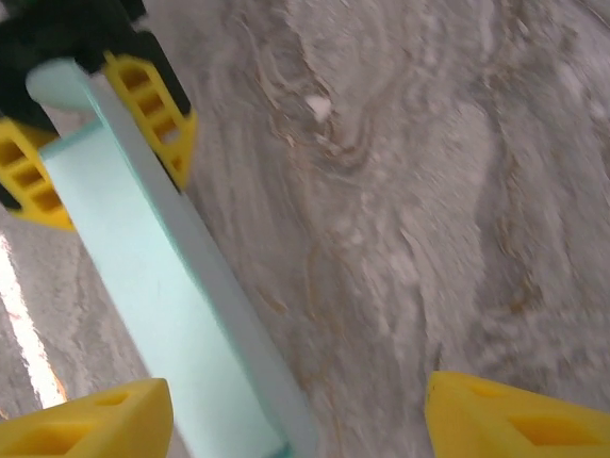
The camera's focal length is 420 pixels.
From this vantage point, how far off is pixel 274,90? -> The depth is 0.311 m.
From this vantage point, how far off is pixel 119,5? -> The depth is 0.165 m.
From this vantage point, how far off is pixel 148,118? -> The depth is 0.180 m.
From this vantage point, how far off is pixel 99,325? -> The depth is 0.244 m.
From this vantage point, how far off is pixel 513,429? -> The depth is 0.066 m.
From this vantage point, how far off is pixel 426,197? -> The depth is 0.302 m.
